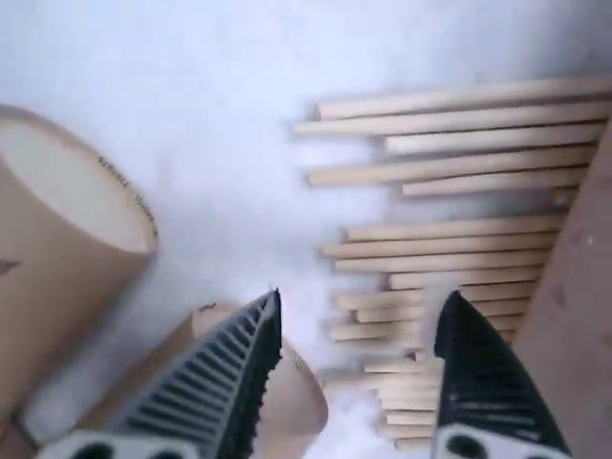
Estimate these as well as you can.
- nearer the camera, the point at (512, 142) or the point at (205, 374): the point at (205, 374)
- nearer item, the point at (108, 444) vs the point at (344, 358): the point at (108, 444)
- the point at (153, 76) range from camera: 14 cm
